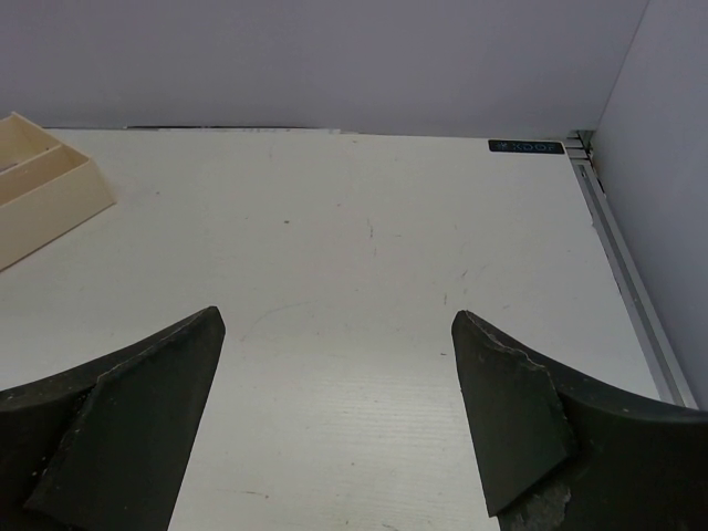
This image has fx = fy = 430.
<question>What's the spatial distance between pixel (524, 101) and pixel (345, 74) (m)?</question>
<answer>approx 0.282 meters</answer>
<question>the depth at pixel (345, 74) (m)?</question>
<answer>0.673 meters, roughly.</answer>
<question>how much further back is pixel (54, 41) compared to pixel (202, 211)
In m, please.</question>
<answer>That's about 0.099 meters.</answer>
